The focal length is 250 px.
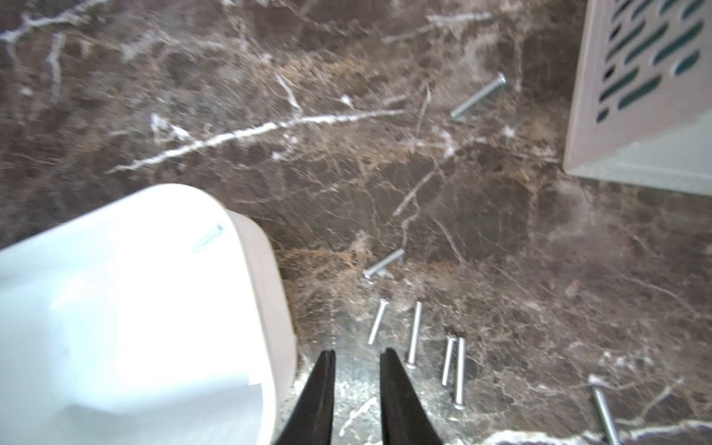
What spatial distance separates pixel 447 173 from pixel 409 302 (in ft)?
0.30

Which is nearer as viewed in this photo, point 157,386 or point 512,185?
point 512,185

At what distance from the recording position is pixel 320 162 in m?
0.20

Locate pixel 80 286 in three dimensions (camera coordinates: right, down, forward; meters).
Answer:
(-0.248, 0.054, 0.227)

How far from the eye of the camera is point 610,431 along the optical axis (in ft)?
0.51

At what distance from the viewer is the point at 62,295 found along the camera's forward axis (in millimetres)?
228

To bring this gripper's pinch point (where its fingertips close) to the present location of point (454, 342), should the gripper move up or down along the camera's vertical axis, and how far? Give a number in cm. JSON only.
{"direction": "down", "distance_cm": 2.8}

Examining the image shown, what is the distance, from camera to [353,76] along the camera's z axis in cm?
20.3

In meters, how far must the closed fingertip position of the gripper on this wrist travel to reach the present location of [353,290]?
0.10

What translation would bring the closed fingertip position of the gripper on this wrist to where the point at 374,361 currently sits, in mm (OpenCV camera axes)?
(15, 44, 89)

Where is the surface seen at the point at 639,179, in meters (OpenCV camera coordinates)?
(0.182, -0.026, 0.158)

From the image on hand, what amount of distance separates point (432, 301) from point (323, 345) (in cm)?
8.7

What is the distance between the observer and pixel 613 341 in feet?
0.53

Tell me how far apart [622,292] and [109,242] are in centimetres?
36.4

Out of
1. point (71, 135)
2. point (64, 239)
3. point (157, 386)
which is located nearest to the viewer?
point (64, 239)

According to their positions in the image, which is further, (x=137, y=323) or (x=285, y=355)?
(x=137, y=323)

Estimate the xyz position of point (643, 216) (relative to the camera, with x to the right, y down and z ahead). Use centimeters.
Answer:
(19.1, -0.5, 16.4)

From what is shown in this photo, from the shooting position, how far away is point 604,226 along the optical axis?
0.17 meters

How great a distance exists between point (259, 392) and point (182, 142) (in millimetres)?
206

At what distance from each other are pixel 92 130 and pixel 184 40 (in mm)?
121

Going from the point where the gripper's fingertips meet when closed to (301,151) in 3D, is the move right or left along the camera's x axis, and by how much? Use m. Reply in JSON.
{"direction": "left", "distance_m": 0.043}

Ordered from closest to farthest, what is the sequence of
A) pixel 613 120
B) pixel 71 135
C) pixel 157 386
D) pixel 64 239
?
pixel 613 120 < pixel 64 239 < pixel 157 386 < pixel 71 135

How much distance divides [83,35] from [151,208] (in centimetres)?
23.2

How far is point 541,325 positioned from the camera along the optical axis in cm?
16.9

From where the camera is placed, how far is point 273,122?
0.21 m

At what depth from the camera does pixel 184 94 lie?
22.8 cm
